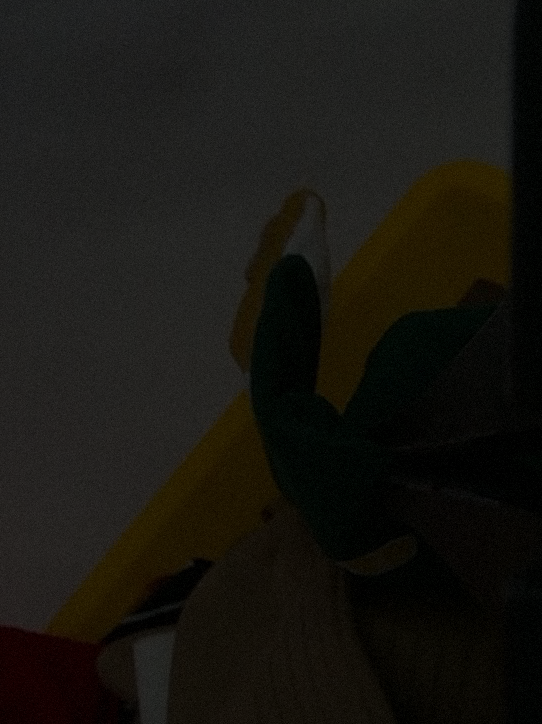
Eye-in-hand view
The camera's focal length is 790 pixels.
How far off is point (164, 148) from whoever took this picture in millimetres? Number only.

461

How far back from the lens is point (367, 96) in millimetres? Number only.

404

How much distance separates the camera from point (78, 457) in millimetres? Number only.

381

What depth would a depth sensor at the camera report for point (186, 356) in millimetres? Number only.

379

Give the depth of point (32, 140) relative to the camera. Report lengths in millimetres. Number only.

529

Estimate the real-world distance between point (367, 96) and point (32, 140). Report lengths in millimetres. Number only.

239

